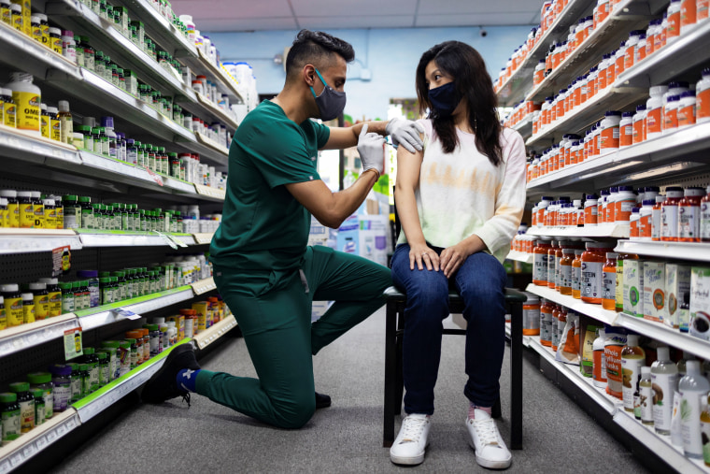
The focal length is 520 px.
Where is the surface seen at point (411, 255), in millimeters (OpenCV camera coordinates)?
(214, 71, 1966)

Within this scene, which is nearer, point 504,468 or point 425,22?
point 504,468

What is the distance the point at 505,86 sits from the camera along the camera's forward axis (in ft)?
15.3

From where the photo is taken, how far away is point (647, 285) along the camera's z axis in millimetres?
1875

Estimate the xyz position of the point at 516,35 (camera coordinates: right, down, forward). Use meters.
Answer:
(2.36, -2.95, 7.62)

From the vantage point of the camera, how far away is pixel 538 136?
3488mm

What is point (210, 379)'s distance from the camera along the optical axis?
2.25 metres

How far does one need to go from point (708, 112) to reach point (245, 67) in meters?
4.26

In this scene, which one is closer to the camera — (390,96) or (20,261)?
(20,261)

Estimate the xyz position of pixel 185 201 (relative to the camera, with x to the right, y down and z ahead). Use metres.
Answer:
(-1.43, -0.30, 4.38)

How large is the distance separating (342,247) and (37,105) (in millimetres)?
5297

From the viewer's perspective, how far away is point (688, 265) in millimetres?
1690

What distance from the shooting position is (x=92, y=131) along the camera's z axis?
2244 millimetres

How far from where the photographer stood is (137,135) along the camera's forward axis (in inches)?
131

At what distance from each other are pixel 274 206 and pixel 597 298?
1558mm

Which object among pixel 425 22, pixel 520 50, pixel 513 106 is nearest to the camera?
pixel 520 50

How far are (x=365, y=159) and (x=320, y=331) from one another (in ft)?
2.74

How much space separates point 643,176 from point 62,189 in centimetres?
297

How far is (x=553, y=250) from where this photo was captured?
10.4 ft

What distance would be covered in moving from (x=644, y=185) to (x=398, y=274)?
5.77 ft

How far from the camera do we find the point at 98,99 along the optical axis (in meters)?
2.45

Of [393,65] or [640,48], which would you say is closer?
[640,48]

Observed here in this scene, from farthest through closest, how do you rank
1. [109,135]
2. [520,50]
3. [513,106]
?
[513,106], [520,50], [109,135]
